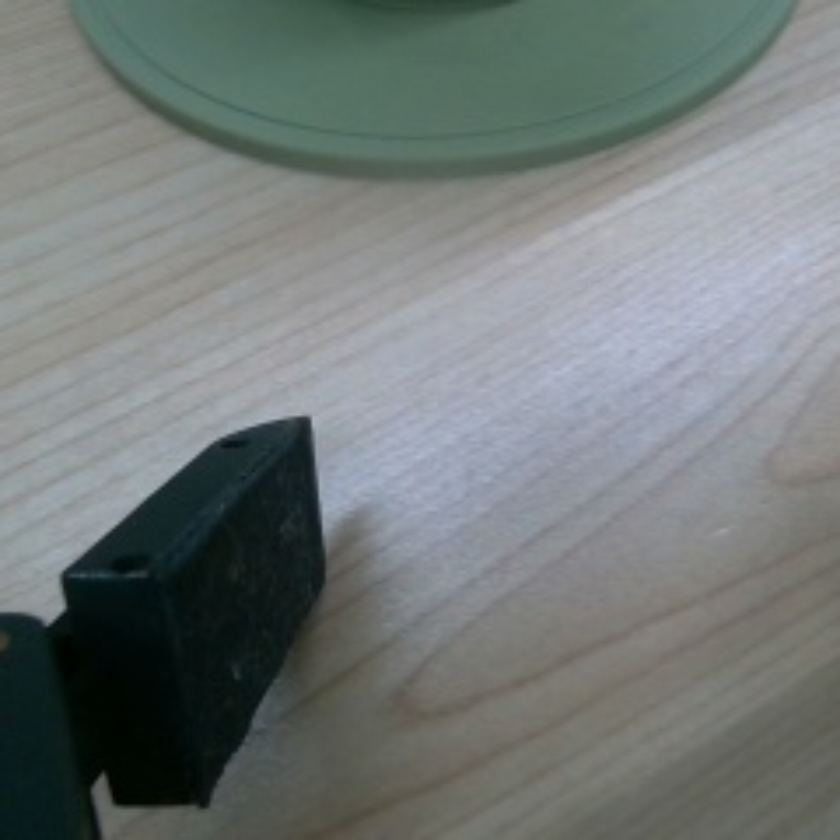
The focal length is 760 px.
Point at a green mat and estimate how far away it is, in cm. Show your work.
Position in the image: (442, 89)
Endpoints: (131, 89), (719, 89)
Span in pixels = 719 - 131 = 588 px
Real span ≈ 10.8 cm
Distance from the camera = focal length * real span / span in pixels = 760 * 10.8 / 588 = 14.0 cm
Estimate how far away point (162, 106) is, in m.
0.138
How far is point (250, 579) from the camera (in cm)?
7.3
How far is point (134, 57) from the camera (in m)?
0.142
